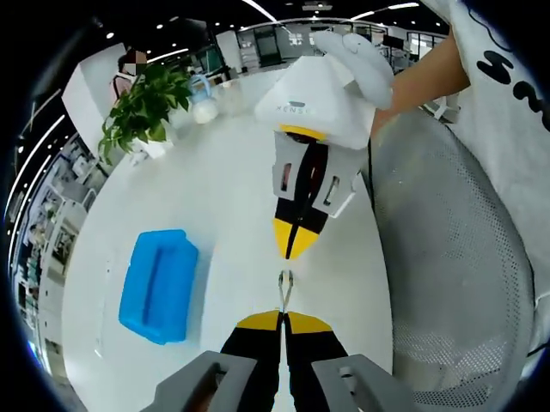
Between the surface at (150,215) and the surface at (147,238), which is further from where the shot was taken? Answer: surface at (150,215)
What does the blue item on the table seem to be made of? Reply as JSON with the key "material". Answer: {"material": "plastic"}
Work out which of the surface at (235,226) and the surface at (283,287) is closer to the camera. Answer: surface at (283,287)
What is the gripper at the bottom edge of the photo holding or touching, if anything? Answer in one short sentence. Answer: It is holding a small, thin, shiny object with a looped end.
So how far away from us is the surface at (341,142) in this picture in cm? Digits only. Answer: 10.5
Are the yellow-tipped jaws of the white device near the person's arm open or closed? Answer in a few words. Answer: Closed, tips together
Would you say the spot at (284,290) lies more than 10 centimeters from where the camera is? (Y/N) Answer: Y
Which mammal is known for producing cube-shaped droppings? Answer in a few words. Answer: The wombat
